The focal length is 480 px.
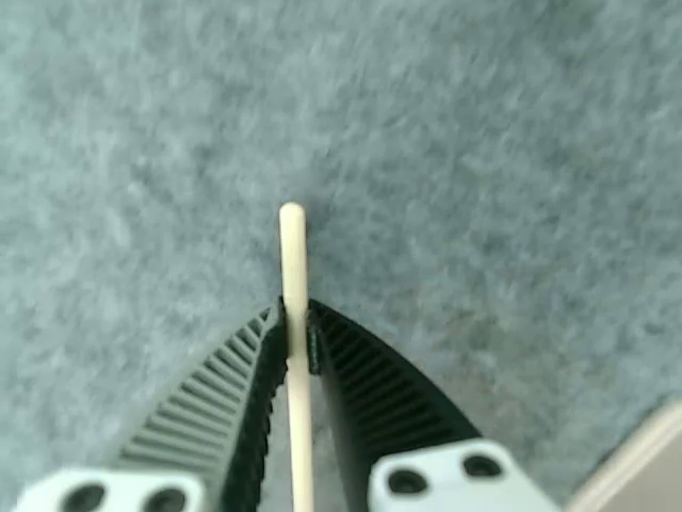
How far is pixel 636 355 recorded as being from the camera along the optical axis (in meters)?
0.142

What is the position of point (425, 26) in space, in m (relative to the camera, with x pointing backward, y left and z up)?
(-0.109, -0.019, 0.052)

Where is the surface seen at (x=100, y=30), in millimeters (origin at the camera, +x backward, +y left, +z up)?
(-104, 52, 49)

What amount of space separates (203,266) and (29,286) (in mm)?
44

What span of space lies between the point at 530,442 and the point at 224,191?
11.8 centimetres

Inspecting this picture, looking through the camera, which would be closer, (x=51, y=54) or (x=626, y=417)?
(x=51, y=54)

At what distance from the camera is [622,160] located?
0.401 feet

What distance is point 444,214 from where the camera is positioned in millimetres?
123

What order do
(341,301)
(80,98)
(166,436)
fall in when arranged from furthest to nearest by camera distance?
(341,301)
(80,98)
(166,436)

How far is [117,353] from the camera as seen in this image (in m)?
0.129

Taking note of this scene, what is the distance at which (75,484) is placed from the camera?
0.071 m

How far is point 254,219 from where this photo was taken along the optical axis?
12.0 cm

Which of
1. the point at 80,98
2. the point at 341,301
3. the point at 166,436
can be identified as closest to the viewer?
the point at 166,436

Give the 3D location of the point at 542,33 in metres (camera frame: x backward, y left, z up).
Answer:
(-0.111, -0.047, 0.052)

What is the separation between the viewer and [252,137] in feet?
0.374

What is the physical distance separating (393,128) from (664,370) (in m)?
0.110

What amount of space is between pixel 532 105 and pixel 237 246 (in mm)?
80

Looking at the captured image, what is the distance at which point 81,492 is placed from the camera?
0.071 m

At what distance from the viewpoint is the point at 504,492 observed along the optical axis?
71 millimetres

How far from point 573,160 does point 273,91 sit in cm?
7.6

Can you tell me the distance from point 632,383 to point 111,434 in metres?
0.154

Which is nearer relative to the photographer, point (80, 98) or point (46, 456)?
point (80, 98)
